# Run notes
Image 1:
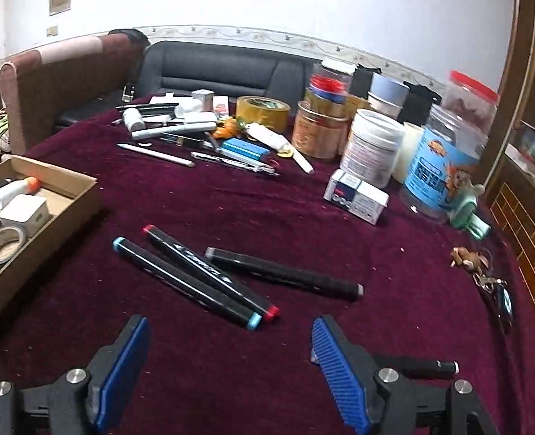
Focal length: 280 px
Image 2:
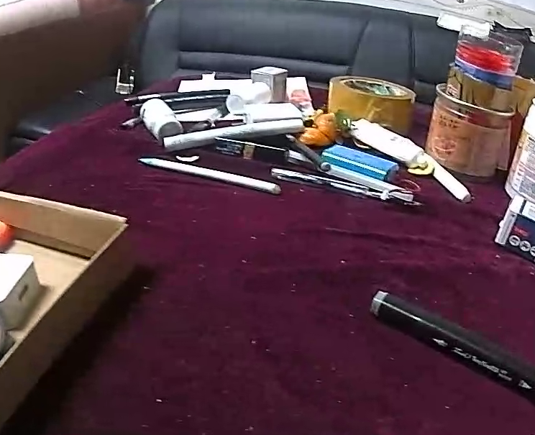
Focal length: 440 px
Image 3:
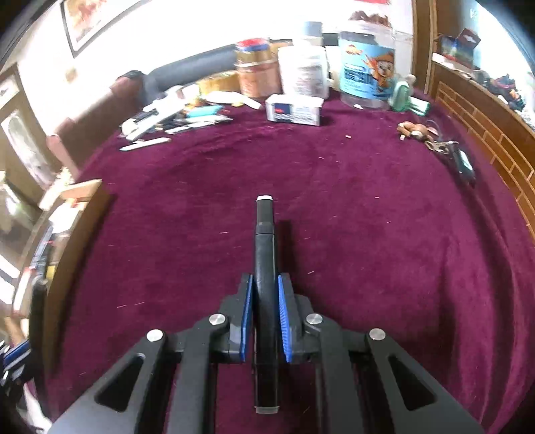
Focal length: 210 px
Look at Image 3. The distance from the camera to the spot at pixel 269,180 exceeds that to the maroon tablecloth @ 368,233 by 5.6 cm.
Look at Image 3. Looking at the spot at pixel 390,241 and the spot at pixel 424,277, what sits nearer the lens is the spot at pixel 424,277.
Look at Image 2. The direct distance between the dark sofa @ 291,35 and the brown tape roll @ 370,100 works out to 102.9 cm.
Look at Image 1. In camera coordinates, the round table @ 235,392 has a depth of 15.8 cm.
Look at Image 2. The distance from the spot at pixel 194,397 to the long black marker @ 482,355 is 15.6 cm.
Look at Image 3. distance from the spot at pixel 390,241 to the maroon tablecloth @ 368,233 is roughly 2.1 cm
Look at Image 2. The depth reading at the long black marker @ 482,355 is 21.3 cm.
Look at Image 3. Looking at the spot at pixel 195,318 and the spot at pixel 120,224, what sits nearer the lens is the spot at pixel 195,318.
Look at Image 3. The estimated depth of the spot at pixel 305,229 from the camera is 17.0 cm.
